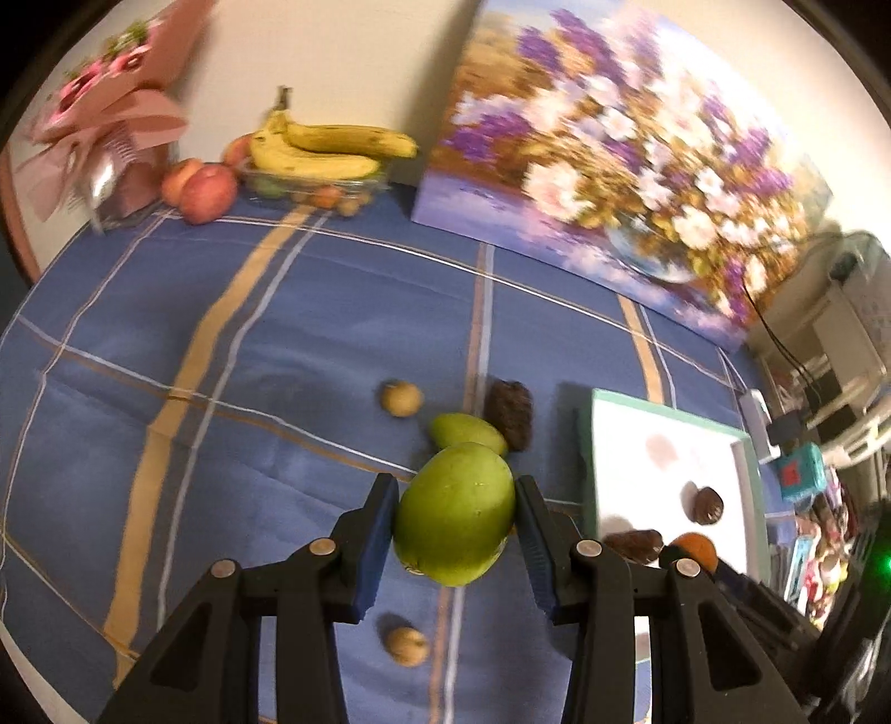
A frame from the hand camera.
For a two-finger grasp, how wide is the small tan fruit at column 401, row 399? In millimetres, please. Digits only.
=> 32
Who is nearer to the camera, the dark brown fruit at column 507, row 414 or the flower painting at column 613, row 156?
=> dark brown fruit
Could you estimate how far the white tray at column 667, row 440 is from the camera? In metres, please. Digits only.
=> 0.309
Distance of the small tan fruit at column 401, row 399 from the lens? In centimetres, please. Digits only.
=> 23.7
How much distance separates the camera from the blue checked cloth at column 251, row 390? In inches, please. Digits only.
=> 8.8
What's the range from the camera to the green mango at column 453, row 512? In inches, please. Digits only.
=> 3.7
